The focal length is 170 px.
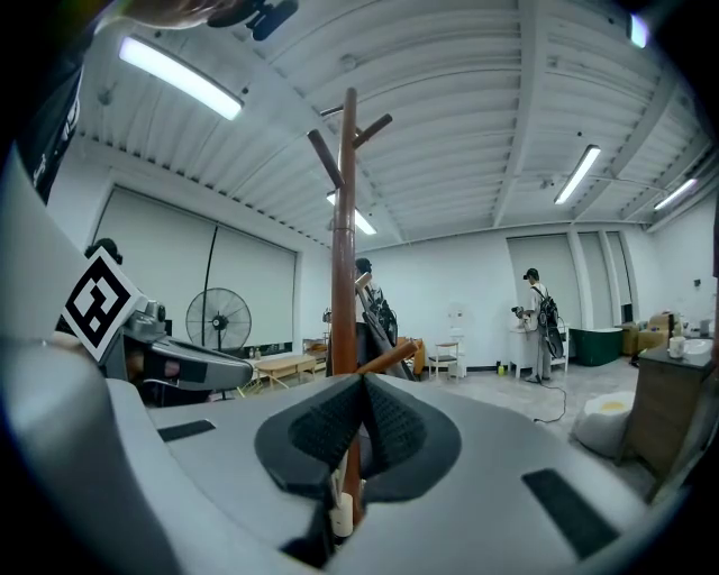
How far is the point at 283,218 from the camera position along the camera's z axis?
404.1 cm

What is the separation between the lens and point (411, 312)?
470.0cm

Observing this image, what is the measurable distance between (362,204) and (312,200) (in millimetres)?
1107

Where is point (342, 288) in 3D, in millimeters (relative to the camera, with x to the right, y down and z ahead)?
(-33, -2, 293)

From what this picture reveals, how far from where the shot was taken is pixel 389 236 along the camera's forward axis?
515.4 cm

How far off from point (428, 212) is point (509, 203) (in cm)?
204.9

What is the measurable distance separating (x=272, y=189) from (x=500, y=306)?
5.94 m

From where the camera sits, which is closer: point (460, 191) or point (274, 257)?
point (460, 191)

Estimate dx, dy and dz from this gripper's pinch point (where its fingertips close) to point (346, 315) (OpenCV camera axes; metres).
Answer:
(-0.017, -0.009, 0.180)

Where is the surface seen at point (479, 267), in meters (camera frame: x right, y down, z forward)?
(3.161, -0.568, 4.014)

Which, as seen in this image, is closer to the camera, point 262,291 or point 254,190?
point 254,190

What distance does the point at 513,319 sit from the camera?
3.44 m

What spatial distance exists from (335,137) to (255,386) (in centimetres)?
465.8

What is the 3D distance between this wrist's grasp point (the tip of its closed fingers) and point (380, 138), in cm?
295.8

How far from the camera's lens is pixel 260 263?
404.0cm

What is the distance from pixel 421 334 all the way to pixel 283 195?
15.788 ft

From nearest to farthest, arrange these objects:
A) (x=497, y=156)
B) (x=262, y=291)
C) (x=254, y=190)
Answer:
(x=497, y=156) < (x=254, y=190) < (x=262, y=291)

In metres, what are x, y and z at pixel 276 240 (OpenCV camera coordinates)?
(-2.246, -1.290, 4.203)

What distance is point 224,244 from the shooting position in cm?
319.9

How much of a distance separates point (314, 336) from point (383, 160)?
5003 mm

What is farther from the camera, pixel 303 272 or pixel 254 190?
pixel 303 272

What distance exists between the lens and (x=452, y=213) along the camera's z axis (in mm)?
3829

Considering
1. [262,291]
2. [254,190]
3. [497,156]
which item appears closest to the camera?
[497,156]

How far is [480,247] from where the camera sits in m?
4.05

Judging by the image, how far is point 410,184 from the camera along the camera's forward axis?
2967 mm

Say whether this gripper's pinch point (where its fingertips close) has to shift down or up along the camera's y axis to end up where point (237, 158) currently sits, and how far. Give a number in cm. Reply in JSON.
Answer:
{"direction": "up", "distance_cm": 222.5}

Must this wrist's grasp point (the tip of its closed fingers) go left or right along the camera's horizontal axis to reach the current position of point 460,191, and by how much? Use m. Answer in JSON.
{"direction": "right", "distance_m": 2.091}
